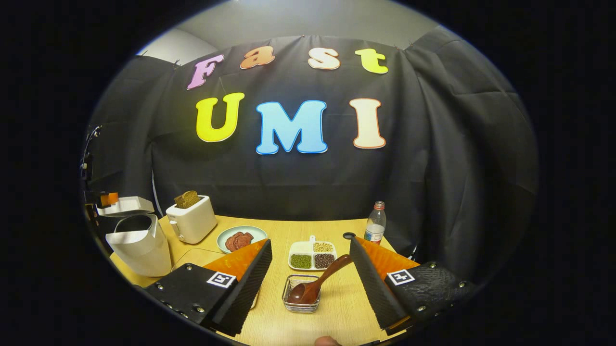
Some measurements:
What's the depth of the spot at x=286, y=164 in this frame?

about 79.3 centimeters

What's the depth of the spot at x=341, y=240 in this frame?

about 53.7 centimeters

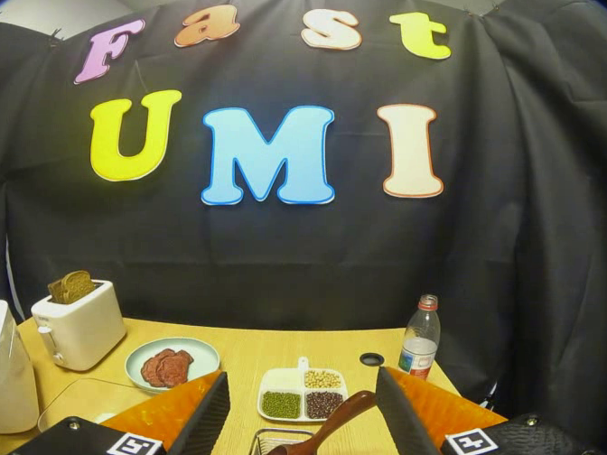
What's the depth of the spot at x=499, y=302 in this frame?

about 63.6 centimeters

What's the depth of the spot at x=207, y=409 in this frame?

about 9.2 centimeters

